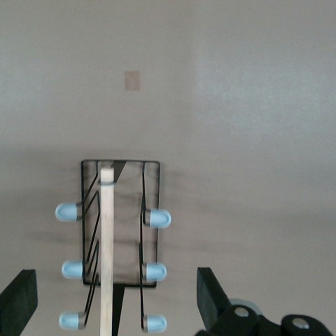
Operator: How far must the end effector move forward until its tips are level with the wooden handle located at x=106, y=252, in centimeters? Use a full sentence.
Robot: To be level with the wooden handle located at x=106, y=252, the gripper must still advance 12.4 centimeters.
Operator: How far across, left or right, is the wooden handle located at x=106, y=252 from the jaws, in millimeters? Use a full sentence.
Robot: The arm's lateral step to align the jaws with the wooden handle located at x=106, y=252 is 20 millimeters left.
